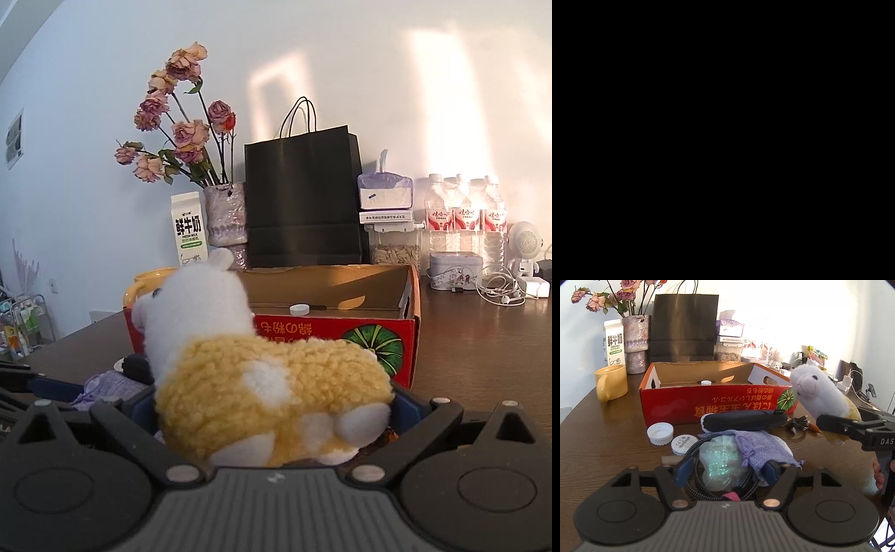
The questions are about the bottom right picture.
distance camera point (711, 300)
approximately 47.1 cm

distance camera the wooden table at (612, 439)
approximately 21.0 cm

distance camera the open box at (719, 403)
approximately 26.8 cm

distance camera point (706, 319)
approximately 51.0 cm

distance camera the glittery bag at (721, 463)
approximately 14.2 cm

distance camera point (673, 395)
approximately 23.1 cm

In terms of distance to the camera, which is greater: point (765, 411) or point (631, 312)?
point (631, 312)

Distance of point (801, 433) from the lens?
approximately 28.4 cm

